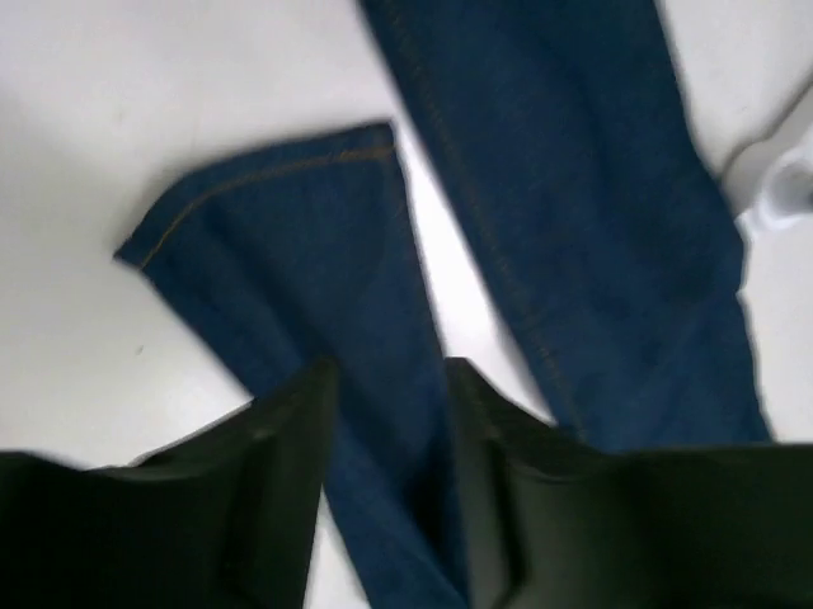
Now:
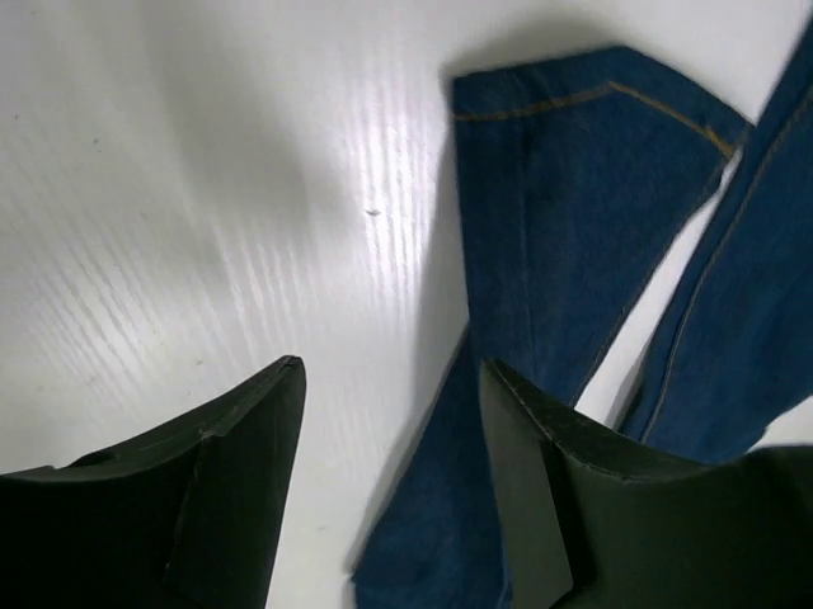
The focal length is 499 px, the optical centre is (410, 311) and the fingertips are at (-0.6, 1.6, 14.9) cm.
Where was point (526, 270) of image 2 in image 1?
[286, 335]
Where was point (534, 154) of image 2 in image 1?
[214, 248]
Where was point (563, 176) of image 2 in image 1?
[258, 249]
